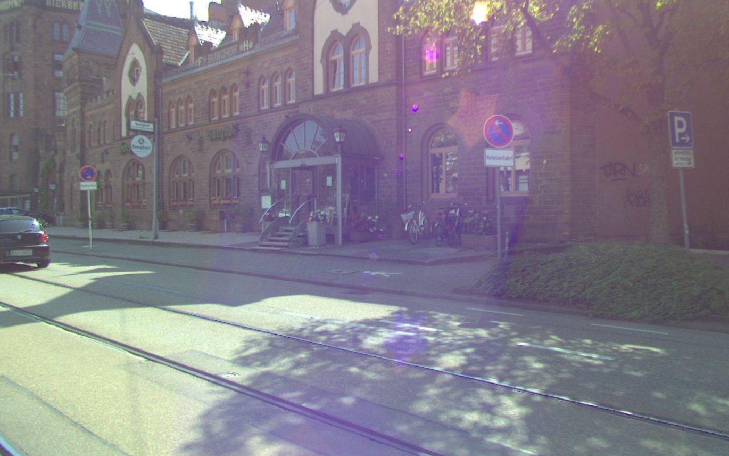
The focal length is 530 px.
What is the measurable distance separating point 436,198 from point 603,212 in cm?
530

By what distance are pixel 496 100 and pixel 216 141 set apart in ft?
49.2

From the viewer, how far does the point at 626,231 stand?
15145 mm

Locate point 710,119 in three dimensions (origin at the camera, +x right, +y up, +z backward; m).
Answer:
(10.98, 3.33, -16.37)

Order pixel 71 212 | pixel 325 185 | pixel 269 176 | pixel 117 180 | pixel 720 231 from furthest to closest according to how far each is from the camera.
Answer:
pixel 71 212
pixel 117 180
pixel 269 176
pixel 325 185
pixel 720 231

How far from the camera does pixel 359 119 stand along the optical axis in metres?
19.0

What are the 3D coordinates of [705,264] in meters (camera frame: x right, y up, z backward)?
(4.97, -0.52, -7.61)

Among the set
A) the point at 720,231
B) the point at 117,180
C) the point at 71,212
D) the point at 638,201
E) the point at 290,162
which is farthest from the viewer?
the point at 71,212

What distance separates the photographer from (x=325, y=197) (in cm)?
2077

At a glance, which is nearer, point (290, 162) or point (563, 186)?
point (563, 186)

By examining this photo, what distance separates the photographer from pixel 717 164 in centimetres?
1651

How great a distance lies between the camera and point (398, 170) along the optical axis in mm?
18106

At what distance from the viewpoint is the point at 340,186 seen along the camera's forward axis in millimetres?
20166

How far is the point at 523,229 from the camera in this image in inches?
606

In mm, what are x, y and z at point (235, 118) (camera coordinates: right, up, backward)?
(-6050, 5006, -24999)

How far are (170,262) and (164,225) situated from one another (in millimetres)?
13459

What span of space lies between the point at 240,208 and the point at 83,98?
20.1 metres

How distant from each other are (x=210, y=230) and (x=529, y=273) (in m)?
20.4

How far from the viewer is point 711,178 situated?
54.0 ft

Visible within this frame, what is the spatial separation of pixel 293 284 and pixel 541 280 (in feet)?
18.6

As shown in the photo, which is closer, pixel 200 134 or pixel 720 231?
pixel 720 231

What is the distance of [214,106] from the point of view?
26.7 meters

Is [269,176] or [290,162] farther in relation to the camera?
[269,176]
